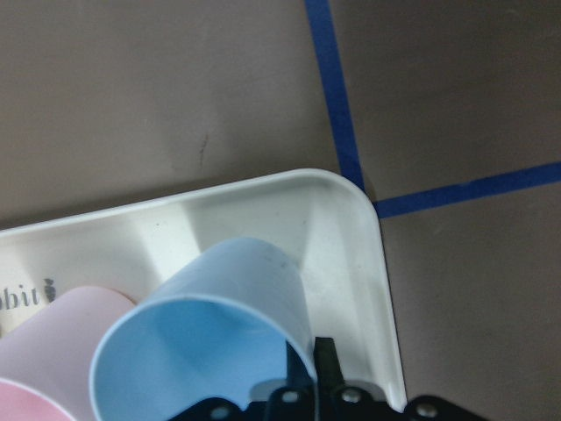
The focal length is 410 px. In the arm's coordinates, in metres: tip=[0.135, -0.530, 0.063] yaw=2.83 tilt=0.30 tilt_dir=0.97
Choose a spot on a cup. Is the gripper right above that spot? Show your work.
Cup: at (209, 335)
Spot straight below the gripper: (316, 274)
Gap right in the picture ~ -0.049 m
Gap up in the picture ~ -0.012 m
Picture right, in the arm's axes = (cos(yaw), sin(yaw)) = (cos(2.83), sin(2.83)) = (-0.952, 0.307)
Picture up, in the arm's axes = (-sin(yaw), cos(yaw)) = (-0.307, -0.952)
Move = gap right * picture right + gap up * picture up = -0.049 * (-0.952, 0.307) + (-0.012) * (-0.307, -0.952) = (0.050, -0.004) m
New position = tip + move = (0.135, -0.530) + (0.050, -0.004) = (0.185, -0.534) m
Length of the move = sqrt(0.050**2 + (-0.004)**2) = 0.050 m
Lined up (within 0.02 m)? 0.050 >= 0.02, so no
